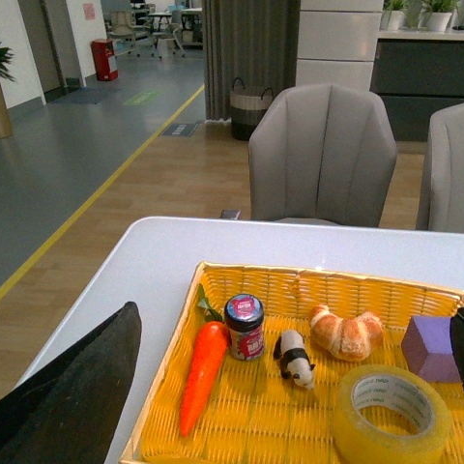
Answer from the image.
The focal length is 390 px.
- Turning the picture 90 degrees anticlockwise into portrait, which half would hold the tape, the bottom or top?
- top
- Suppose the tape was the goal and the gripper had been traveling to the left as the camera sees it. Has it stopped short or overshot?
- overshot
